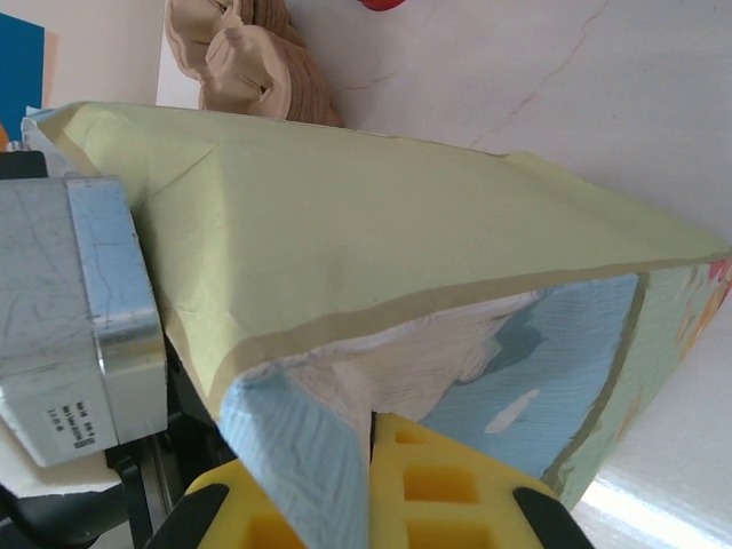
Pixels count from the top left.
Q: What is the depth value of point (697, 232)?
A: I'd estimate 9.0 inches.
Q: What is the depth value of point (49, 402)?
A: I'd estimate 3.2 inches.
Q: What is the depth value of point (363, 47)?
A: I'd estimate 15.7 inches.
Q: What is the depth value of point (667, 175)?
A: I'd estimate 9.8 inches.
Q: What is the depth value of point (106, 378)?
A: I'd estimate 3.2 inches.
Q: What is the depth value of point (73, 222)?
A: I'd estimate 3.1 inches.
